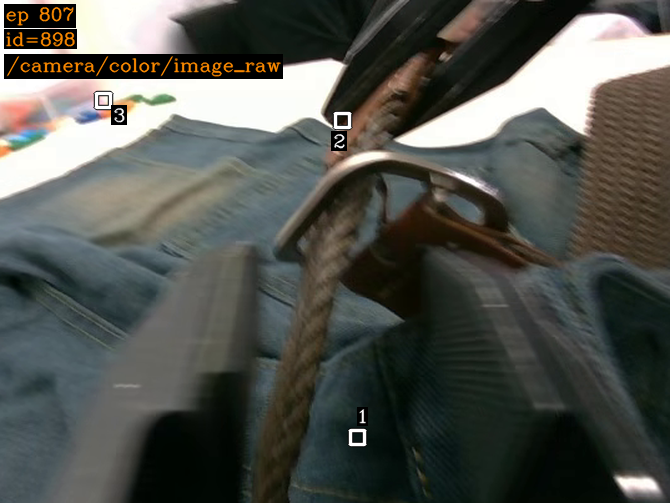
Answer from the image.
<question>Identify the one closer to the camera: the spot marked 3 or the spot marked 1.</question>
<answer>spot marked 1</answer>
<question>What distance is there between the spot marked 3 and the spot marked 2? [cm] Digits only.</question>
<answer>66.6</answer>
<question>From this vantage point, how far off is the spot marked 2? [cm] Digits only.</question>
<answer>12.5</answer>
